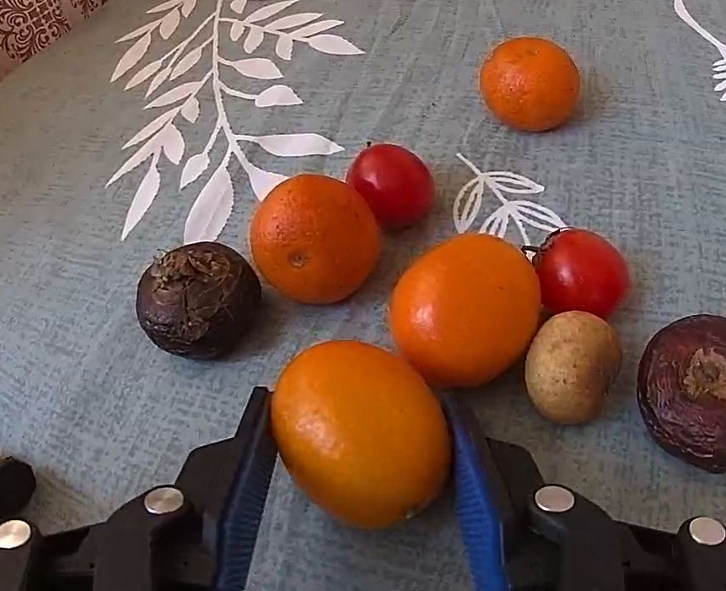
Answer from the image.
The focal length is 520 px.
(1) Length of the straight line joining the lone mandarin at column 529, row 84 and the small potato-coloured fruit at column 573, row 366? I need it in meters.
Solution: It comes to 0.11 meters.
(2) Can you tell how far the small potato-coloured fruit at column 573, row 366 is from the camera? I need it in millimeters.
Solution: Depth: 114 millimeters.
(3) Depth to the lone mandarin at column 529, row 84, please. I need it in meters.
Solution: It's roughly 0.17 meters from the lens.
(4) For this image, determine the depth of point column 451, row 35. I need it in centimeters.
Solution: That's 25 centimeters.
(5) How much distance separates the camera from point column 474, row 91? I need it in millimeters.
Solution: About 214 millimeters.
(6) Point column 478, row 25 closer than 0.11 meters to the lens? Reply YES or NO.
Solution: NO
